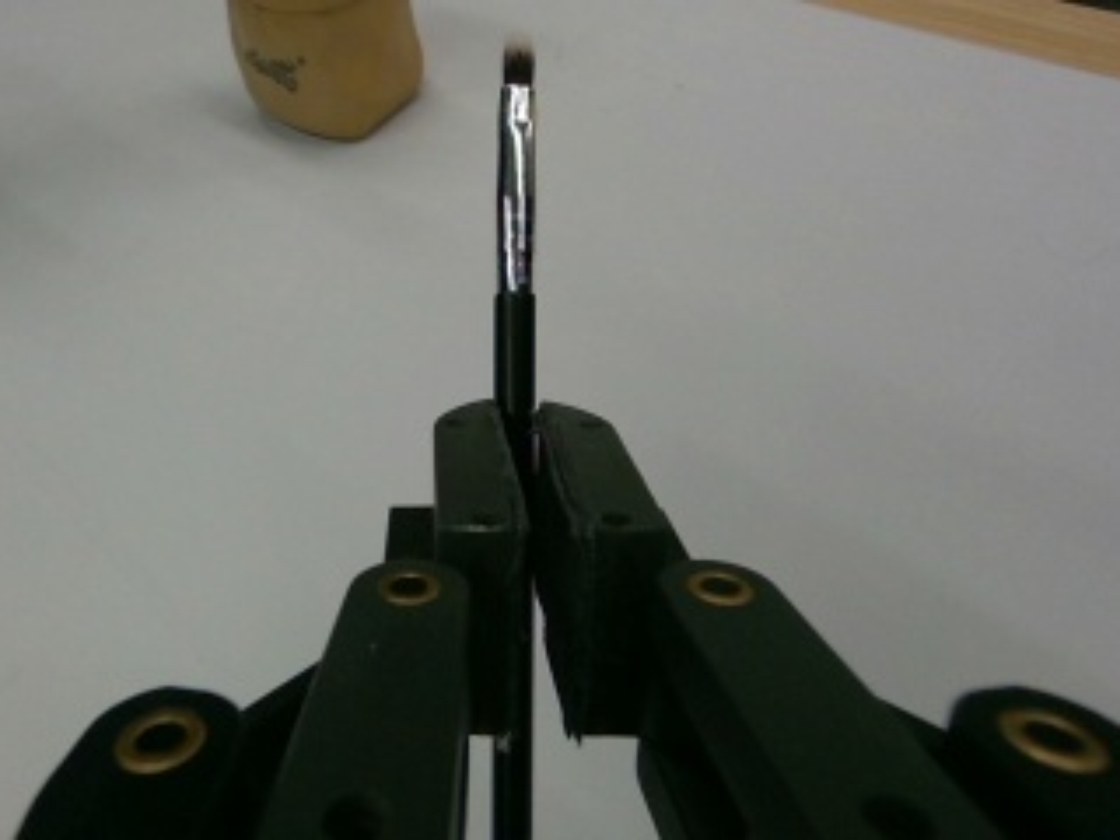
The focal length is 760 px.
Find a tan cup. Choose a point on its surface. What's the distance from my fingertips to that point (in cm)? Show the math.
Where the fingertips would meet: pixel (509, 464), depth ≈ 11.2 cm
Tan cup: pixel (323, 50), depth ≈ 30.4 cm
Forward = object depth - fingertip depth = 30.4 - 11.2 = 19.2 cm
Right of the fingertips ≈ -5.9 cm
Down from the fingertips ≈ -15.5 cm
Total distance = √(forward² + right² + down²) = √(19.2² + (-5.9)² + (-15.5)²) = 25.4 cm
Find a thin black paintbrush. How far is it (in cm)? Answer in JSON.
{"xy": [509, 341], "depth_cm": 8.8}
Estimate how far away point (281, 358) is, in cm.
26.4
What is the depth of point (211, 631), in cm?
20.8
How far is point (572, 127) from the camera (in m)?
0.33
